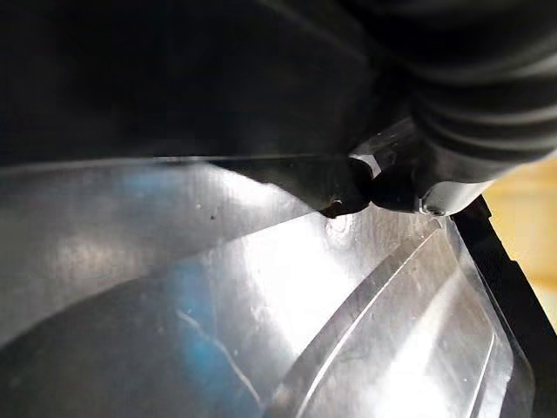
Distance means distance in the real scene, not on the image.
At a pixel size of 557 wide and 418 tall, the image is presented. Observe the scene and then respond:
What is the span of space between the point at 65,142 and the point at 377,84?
0.07m

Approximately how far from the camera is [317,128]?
93mm

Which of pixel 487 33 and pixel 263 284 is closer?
pixel 487 33

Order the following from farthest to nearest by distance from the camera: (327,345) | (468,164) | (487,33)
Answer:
1. (327,345)
2. (468,164)
3. (487,33)

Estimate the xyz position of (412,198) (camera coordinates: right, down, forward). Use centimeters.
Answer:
(4.2, -0.6, 8.7)

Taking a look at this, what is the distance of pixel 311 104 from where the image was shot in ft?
0.26

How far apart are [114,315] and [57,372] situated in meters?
0.01

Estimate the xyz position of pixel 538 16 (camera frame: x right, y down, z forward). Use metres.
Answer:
(0.031, -0.025, 0.031)

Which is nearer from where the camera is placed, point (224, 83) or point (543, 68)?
point (543, 68)

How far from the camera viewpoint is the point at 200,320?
63mm

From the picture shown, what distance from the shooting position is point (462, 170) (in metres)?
0.06

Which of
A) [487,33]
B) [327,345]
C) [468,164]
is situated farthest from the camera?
[327,345]

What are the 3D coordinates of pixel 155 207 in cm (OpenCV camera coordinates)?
(-2.9, -0.2, 6.0)

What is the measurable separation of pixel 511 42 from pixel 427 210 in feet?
0.20

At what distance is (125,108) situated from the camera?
50 millimetres

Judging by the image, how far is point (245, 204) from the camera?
7.6 cm

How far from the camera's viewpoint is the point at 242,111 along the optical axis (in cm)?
7.3

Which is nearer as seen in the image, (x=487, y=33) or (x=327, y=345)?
(x=487, y=33)

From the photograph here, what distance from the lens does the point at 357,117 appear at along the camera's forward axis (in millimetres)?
91

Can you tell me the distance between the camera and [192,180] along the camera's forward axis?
6.8 cm

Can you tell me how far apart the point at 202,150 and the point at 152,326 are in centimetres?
4.7

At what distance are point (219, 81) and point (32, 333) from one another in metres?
0.06
